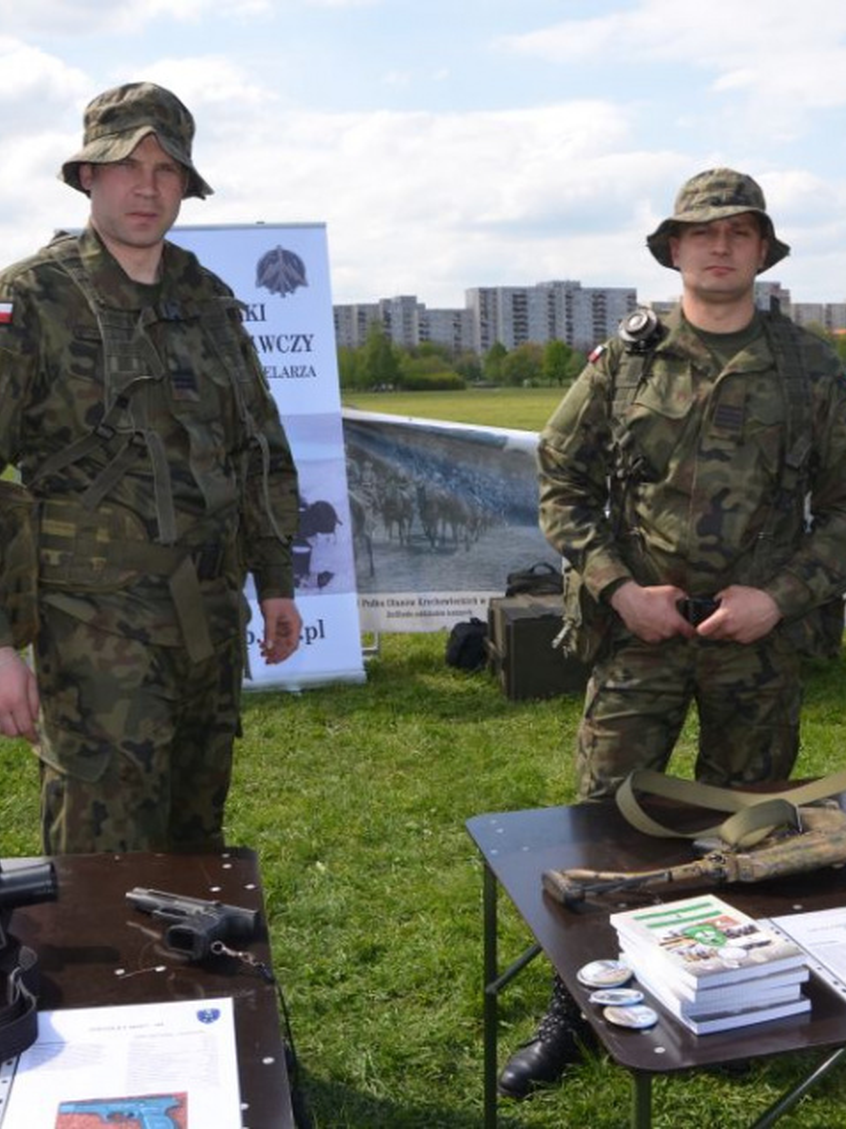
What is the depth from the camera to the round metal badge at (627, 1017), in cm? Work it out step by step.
Edges: (604, 1020), (659, 1016)
Real span across the line of sight ~ 8.0 cm
Span in the image = sqrt((659 - 604)**2 + (1020 - 1016)**2) = 55 px
Focal length ~ 1230 px
Depth = focal length * real span / span in the image = 1230 * 8.0 / 55 = 178.9 cm
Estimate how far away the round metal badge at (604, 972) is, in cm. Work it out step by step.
Edges: (576, 977), (631, 972)
Real span across the line of sight ~ 8.7 cm
Span in the image = sqrt((631 - 576)**2 + (977 - 972)**2) = 55 px
Depth = focal length * real span / span in the image = 1230 * 8.7 / 55 = 194.6 cm
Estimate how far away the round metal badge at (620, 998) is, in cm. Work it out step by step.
Edges: (589, 997), (645, 997)
Real span across the line of sight ~ 8.5 cm
Span in the image = 645 - 589 = 56 px
Depth = focal length * real span / span in the image = 1230 * 8.5 / 56 = 186.7 cm
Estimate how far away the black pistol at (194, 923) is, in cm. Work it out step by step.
Edges: (125, 899), (263, 925)
Real span across the line of sight ~ 22.0 cm
Span in the image = sqrt((263 - 125)**2 + (925 - 899)**2) = 140 px
Depth = focal length * real span / span in the image = 1230 * 22.0 / 140 = 193.3 cm
